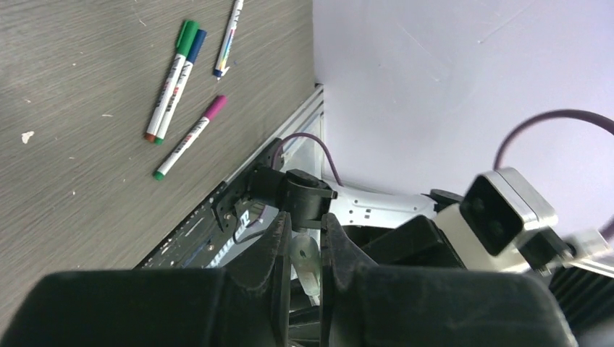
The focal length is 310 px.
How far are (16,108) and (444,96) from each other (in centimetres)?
64.7

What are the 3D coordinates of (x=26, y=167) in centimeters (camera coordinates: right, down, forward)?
(-21.9, -0.6, 24.2)

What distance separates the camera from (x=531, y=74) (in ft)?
1.762

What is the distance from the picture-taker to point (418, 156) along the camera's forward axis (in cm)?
74.8

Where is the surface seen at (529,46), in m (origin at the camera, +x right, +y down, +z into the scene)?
(0.370, -0.214, 0.513)

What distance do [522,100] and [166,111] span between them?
601 millimetres

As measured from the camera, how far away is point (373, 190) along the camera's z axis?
868 millimetres

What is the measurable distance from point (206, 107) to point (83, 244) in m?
0.207

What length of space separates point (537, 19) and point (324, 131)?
47.9 cm

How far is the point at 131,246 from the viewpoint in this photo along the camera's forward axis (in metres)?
0.356

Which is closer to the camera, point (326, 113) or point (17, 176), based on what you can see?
point (17, 176)

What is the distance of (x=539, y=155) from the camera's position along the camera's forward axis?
0.619 metres

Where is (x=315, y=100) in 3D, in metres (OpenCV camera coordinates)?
(0.019, -0.171, 0.717)

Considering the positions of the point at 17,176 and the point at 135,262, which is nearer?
the point at 17,176

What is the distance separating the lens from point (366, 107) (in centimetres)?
72.4

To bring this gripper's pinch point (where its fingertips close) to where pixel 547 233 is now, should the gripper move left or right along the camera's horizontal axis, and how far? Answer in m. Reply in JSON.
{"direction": "right", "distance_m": 0.128}

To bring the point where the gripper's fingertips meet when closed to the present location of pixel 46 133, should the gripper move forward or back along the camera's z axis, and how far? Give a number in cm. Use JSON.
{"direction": "forward", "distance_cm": 9.9}

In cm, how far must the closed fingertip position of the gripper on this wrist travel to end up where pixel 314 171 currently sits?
68.5

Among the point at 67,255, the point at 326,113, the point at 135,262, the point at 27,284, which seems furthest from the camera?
the point at 326,113

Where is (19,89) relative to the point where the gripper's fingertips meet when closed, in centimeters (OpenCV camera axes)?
(-20.7, -8.1, 7.6)

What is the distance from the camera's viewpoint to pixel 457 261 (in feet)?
0.604

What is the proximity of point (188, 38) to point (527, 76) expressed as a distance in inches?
21.85

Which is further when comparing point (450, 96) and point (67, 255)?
point (450, 96)

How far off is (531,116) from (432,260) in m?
0.546

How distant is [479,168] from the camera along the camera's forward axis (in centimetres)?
69.6

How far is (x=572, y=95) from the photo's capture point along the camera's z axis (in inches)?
20.84

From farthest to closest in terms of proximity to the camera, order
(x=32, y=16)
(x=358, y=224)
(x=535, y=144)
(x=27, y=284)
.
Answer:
1. (x=535, y=144)
2. (x=358, y=224)
3. (x=27, y=284)
4. (x=32, y=16)
